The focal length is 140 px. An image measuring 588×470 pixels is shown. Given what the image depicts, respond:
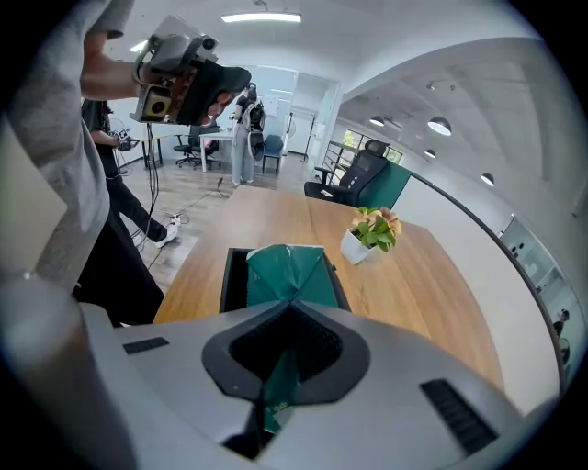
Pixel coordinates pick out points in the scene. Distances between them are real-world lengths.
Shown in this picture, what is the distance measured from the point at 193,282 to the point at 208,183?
2.548 m

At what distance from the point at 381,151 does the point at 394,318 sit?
1.486 meters

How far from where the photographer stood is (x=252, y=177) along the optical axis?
94.88 inches

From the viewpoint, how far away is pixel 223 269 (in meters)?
0.234

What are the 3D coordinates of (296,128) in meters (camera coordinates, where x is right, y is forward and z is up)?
(0.024, 4.197, 3.674)

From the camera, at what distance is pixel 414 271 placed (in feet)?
1.134

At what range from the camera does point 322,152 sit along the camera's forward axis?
3.242 meters

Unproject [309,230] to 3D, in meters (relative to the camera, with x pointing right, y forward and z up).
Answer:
(0.037, 0.376, 0.004)

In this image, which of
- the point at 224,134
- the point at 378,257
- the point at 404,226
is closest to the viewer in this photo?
the point at 378,257

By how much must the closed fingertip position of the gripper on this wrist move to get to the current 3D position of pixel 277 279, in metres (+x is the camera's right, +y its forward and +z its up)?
(-0.010, 0.018, 0.009)

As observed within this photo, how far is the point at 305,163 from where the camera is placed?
4.572 m

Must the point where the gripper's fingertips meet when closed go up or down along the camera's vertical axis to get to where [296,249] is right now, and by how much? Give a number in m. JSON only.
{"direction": "up", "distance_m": 0.036}

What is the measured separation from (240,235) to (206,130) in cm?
337.1

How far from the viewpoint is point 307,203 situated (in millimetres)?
497

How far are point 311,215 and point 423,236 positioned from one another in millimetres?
606

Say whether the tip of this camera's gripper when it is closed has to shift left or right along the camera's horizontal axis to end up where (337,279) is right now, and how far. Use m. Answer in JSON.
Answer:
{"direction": "right", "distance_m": 0.062}

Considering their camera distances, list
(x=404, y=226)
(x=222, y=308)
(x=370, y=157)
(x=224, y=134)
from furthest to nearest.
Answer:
1. (x=224, y=134)
2. (x=370, y=157)
3. (x=404, y=226)
4. (x=222, y=308)

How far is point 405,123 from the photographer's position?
3487mm

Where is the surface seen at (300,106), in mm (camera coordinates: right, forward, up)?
(175, 3668, 4176)

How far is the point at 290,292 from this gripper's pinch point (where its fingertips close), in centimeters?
1.5

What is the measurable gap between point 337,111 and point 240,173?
8.885ft

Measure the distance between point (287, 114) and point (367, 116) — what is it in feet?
11.108

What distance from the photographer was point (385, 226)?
23.8 centimetres

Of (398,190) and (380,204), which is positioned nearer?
(398,190)

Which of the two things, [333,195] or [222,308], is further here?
[333,195]

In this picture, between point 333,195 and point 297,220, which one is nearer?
point 297,220

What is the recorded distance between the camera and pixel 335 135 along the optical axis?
4.430 metres
